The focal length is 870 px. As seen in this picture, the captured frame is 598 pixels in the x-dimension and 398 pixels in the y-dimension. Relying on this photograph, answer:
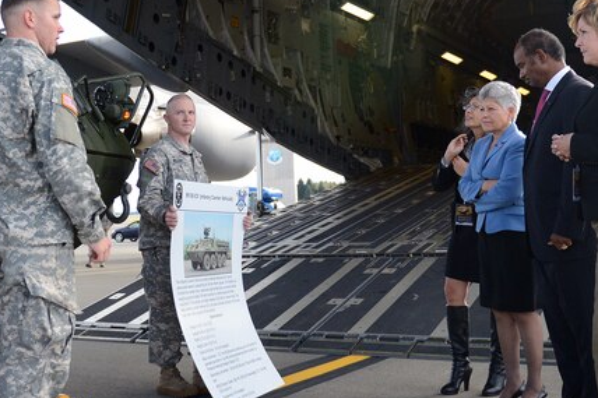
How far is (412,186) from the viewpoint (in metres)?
14.0

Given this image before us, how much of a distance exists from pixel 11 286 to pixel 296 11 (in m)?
12.5

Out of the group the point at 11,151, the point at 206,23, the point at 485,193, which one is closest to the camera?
the point at 11,151

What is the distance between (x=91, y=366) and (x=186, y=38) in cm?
678

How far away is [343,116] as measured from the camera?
1645 centimetres

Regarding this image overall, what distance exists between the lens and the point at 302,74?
49.6ft

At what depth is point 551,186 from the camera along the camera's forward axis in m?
3.90

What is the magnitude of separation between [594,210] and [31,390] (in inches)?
83.9

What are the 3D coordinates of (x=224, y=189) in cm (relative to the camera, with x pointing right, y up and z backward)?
(-43, 6, -497)

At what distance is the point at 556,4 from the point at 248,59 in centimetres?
1223

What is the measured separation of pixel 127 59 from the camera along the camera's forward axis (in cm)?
1203

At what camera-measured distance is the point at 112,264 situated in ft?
63.3

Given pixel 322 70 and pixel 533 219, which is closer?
pixel 533 219

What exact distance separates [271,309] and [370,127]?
10.6m

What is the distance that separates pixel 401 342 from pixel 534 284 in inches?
77.8

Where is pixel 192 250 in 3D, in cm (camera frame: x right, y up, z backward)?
(-58, -28, -473)

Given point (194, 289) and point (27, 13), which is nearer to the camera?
point (27, 13)

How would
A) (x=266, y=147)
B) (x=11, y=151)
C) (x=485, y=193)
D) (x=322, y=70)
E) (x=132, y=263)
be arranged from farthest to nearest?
(x=266, y=147), (x=132, y=263), (x=322, y=70), (x=485, y=193), (x=11, y=151)

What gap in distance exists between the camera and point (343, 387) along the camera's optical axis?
5180 mm

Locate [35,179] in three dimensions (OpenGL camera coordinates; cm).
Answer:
(-96, 7, -316)

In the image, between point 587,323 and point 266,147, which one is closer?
point 587,323

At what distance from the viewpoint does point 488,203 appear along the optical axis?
4.61 m

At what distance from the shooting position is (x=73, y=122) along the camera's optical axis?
10.5 ft
